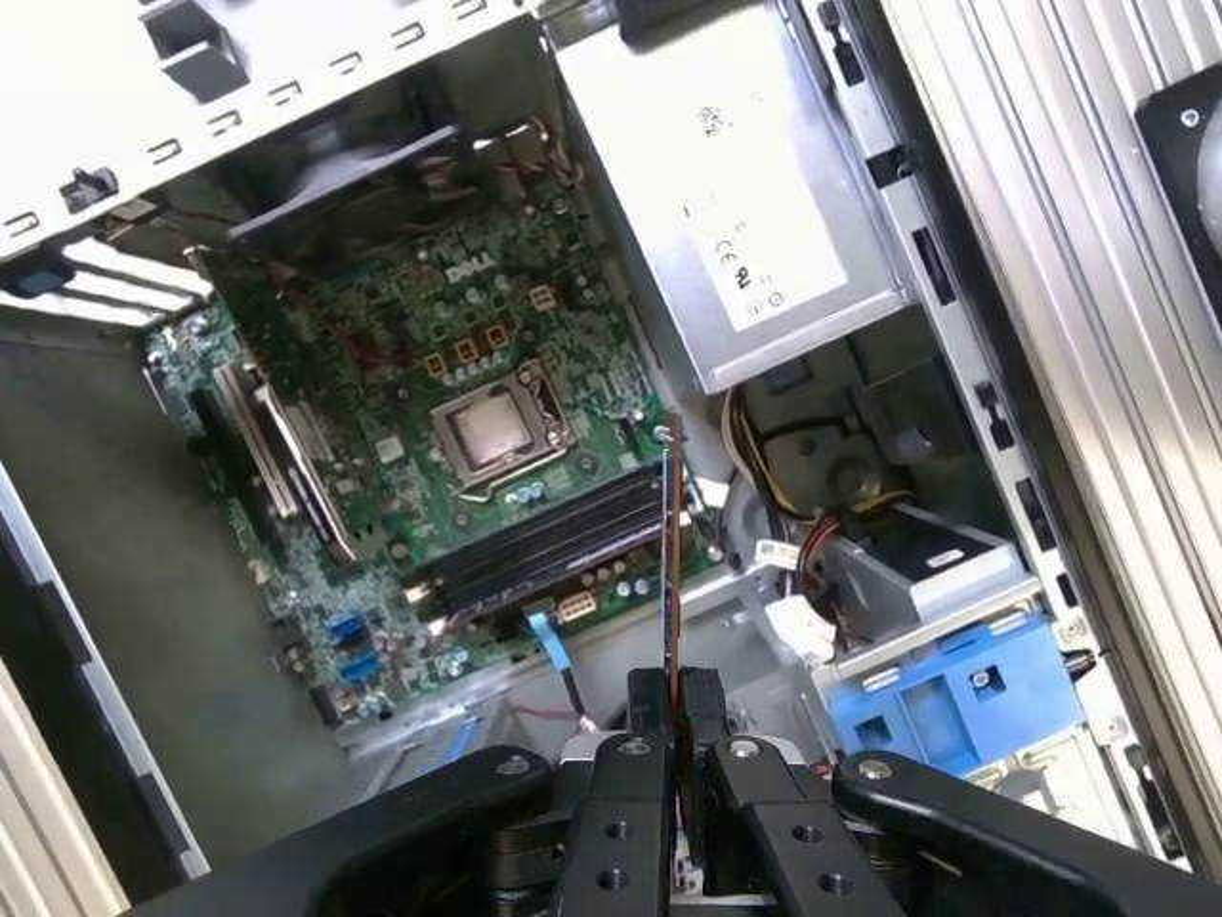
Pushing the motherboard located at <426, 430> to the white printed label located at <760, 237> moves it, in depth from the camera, closer
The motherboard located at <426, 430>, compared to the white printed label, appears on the left side in the image.
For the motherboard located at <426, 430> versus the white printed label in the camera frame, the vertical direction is down.
